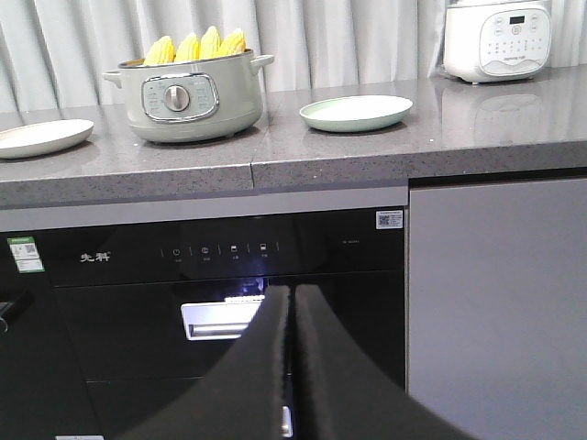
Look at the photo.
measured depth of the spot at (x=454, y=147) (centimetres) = 63.6
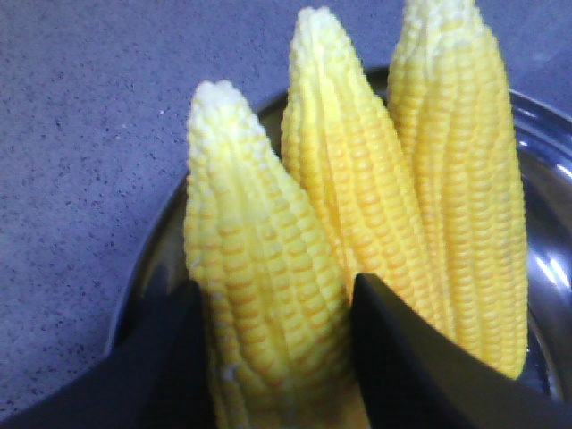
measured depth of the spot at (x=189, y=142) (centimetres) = 10.8
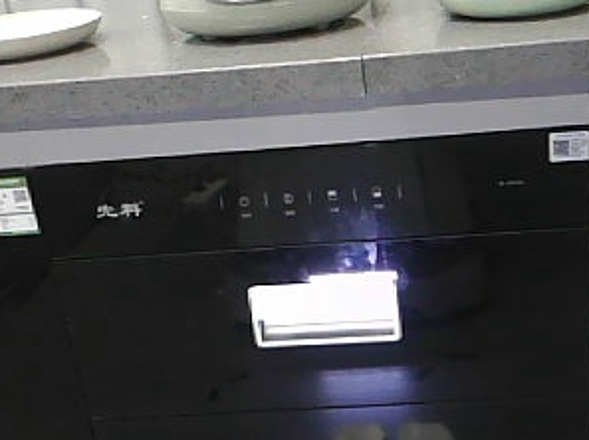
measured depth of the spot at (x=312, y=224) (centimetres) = 103.9
